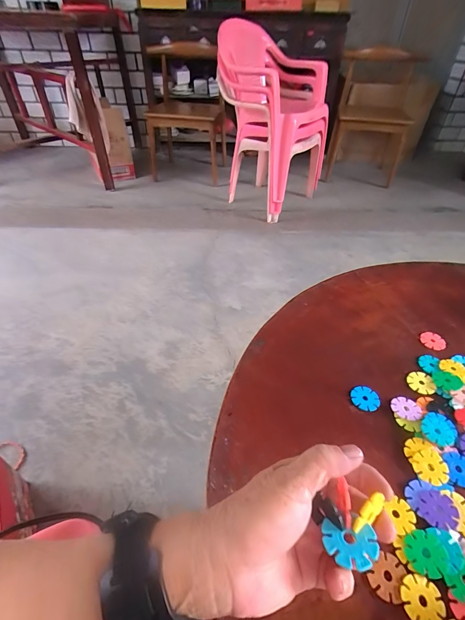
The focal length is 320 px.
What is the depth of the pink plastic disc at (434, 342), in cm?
44.9
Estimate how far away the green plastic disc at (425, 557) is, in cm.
26.2
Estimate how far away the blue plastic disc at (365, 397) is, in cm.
37.6
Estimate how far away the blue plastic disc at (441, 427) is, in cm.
34.3
